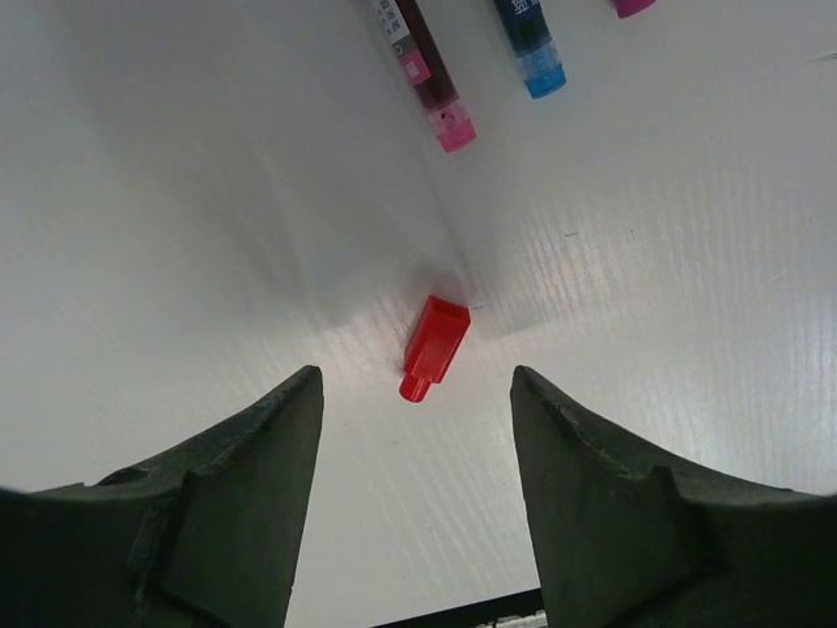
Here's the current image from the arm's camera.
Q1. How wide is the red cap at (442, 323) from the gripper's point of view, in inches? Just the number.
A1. 0.5

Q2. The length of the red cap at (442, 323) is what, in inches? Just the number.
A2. 1.4

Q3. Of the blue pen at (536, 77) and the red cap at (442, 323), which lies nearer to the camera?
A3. blue pen

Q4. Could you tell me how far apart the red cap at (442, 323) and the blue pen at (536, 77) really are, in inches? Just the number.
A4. 2.8

